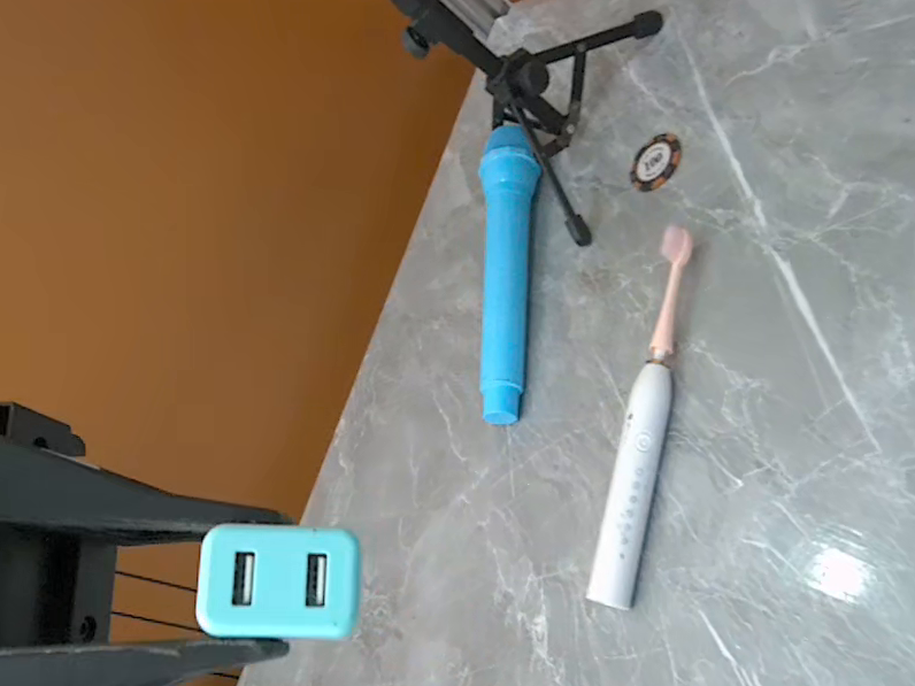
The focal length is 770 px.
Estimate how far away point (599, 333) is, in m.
0.527
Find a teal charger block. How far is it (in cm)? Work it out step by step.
Position in the image: (276, 575)
Edge pixels: (198, 580), (360, 582)
Apparent size = √((360 − 198)² + (582 − 580)²) = 162 px
True size ≈ 4.0 cm
Depth = focal length × true size ÷ apparent size = 770 × 4.0 ÷ 162 = 19.0 cm
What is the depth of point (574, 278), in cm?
56.4
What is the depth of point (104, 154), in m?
0.652
